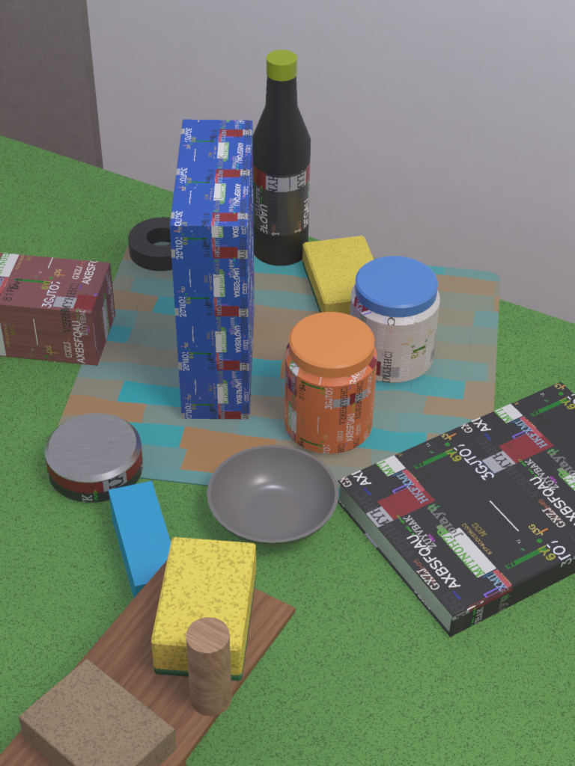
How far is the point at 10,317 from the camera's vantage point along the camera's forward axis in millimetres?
1278

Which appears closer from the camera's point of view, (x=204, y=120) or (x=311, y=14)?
(x=204, y=120)

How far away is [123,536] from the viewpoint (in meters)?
1.102

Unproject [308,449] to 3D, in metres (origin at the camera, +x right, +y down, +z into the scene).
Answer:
(0.019, 0.061, 1.226)

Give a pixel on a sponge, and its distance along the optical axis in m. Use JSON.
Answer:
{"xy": [204, 594], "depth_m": 0.963}

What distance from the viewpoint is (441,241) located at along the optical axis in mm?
1721

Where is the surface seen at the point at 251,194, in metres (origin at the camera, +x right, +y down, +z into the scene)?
(-0.033, -0.170, 1.207)

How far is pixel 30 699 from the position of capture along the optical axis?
1.031 meters

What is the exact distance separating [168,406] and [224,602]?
343mm

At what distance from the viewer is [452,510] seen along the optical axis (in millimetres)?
1139

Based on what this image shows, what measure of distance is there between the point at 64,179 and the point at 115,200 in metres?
0.074

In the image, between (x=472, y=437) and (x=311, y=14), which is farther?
(x=311, y=14)

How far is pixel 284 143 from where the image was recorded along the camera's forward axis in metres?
1.326

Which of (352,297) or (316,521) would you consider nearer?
(316,521)

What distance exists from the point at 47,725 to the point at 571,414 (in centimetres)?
57.1

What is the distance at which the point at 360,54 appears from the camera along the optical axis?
1605 millimetres

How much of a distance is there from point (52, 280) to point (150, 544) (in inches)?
12.83

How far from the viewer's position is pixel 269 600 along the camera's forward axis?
1009 mm
